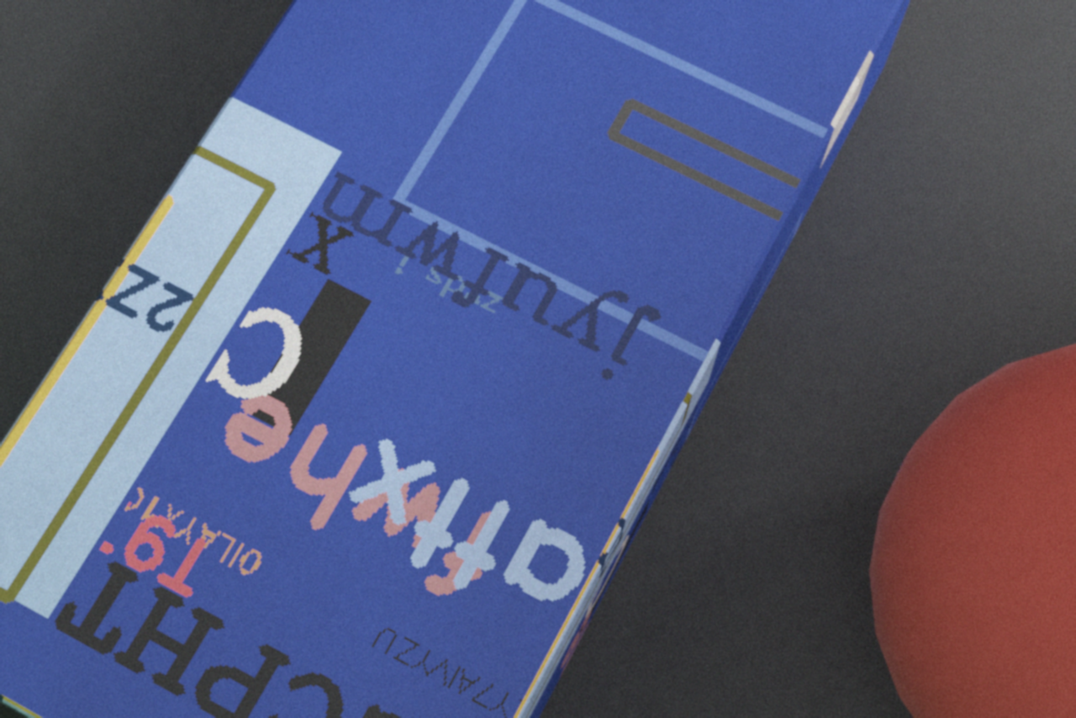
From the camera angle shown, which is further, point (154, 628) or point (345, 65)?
point (345, 65)

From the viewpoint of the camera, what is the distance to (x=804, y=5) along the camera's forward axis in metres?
0.30

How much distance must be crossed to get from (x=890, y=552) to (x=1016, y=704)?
0.03m

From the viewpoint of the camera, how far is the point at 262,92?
292mm

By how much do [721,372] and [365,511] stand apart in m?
0.08

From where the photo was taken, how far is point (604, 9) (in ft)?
0.98

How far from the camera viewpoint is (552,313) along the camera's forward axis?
28.1 cm

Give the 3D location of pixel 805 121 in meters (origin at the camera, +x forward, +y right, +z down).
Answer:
(0.292, 0.042, -0.038)

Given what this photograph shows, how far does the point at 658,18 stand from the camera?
298mm

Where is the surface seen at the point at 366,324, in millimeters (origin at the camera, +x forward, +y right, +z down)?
(280, -26, -5)

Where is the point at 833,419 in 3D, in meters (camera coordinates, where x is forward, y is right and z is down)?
(0.319, 0.051, 0.010)

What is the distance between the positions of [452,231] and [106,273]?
76 millimetres

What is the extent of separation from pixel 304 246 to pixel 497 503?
0.05 metres

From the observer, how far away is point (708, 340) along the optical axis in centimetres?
27.9

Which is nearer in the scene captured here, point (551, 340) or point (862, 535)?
point (551, 340)

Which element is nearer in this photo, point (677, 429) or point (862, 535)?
point (677, 429)

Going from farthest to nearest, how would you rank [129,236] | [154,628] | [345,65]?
1. [129,236]
2. [345,65]
3. [154,628]

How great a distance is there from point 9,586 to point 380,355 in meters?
0.06

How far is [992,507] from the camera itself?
25.3cm

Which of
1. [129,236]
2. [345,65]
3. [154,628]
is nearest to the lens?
[154,628]

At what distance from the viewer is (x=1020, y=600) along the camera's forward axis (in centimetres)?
24.7

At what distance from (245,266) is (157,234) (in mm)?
15

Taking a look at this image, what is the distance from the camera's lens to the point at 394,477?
0.27m
